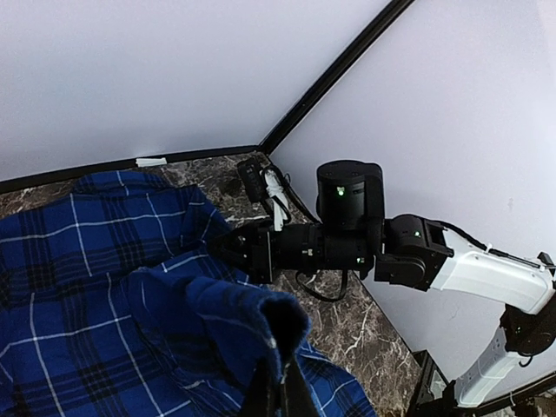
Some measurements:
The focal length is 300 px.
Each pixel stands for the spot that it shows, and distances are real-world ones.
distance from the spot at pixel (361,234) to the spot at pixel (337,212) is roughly 1.7 inches
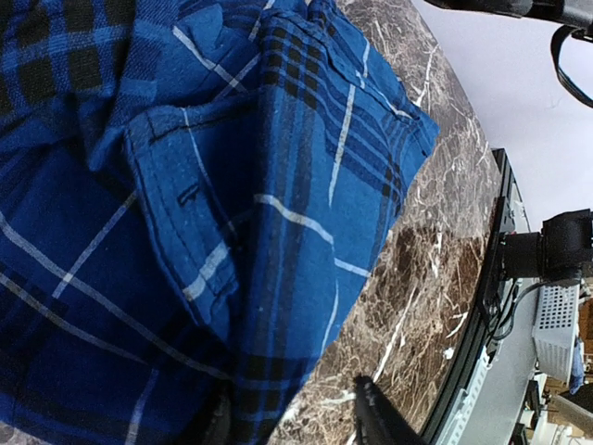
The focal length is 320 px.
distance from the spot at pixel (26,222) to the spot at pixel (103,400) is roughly 2.8 inches
